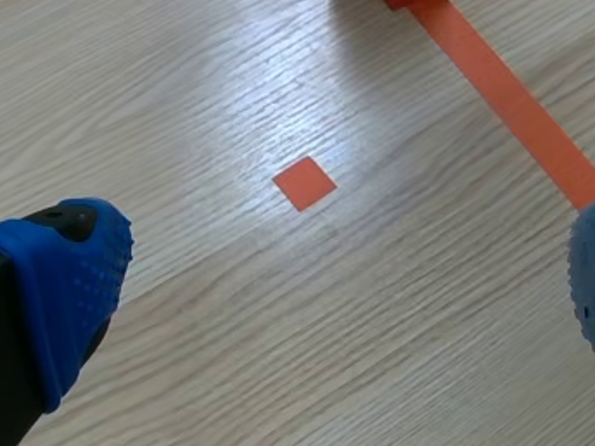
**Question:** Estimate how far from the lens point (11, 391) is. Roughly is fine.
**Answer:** Around 94 mm

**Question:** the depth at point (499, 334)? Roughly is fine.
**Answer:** Around 274 mm

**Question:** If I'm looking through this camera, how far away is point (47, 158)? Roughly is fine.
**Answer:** Around 297 mm

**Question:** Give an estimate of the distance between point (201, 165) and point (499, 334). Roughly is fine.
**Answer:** Around 143 mm

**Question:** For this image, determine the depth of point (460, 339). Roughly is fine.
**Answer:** Around 273 mm

